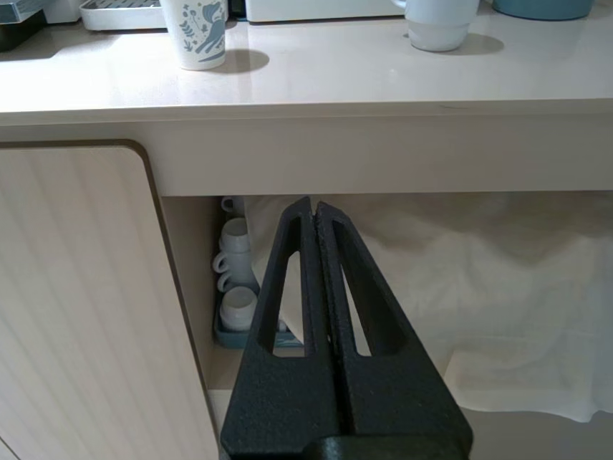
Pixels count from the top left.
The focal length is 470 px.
1. Where along the depth axis is the spot at pixel (x=515, y=187), counting from the camera? Use mm.
510 millimeters.
2. Where along the depth axis is the spot at pixel (x=140, y=248), counting from the camera? Use mm.
534 millimeters.
3. Where along the depth axis is the spot at pixel (x=215, y=416), counting from the camera? Use mm.
809 millimeters.
4. Where along the depth axis is the spot at pixel (x=205, y=250), counting from the camera? Use mm.
768 millimeters.
5. Where along the depth axis is the spot at pixel (x=509, y=78), counting from the camera? Use mm.
476 millimeters.
